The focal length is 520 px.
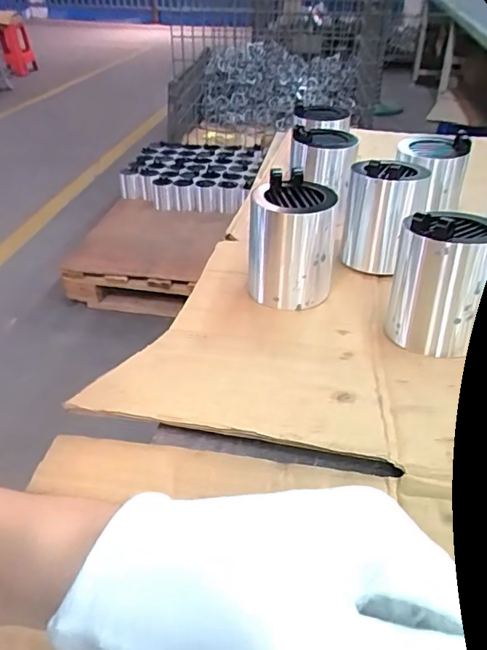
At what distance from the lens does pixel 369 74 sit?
257.6 cm

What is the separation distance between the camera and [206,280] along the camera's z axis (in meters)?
0.607

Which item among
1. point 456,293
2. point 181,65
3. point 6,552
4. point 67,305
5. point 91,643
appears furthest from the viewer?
point 181,65

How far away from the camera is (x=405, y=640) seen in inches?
4.56

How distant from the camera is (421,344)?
18.78 inches

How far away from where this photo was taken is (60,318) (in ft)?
6.597

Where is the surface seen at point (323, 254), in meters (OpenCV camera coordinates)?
(0.080, -0.071, 0.521)

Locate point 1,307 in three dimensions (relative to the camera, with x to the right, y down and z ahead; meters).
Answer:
(-0.956, -0.067, 2.032)

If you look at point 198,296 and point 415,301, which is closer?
point 415,301

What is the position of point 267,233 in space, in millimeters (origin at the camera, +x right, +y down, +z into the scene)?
(24, -91, 515)

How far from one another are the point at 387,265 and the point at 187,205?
67.31 inches

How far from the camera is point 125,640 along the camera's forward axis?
0.398 feet

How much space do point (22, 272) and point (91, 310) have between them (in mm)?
309

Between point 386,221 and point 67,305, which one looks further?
point 67,305

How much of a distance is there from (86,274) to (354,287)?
1.443 metres

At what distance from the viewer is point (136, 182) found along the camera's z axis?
2.345 m

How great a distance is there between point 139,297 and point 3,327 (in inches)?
24.45

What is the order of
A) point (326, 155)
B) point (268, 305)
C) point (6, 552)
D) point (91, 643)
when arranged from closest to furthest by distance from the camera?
1. point (91, 643)
2. point (6, 552)
3. point (268, 305)
4. point (326, 155)

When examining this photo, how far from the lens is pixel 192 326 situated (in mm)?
509

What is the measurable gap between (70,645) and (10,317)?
210.2 cm

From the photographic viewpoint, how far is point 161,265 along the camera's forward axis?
186.8cm

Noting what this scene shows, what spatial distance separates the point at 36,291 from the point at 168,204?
0.668m

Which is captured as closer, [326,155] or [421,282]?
[421,282]
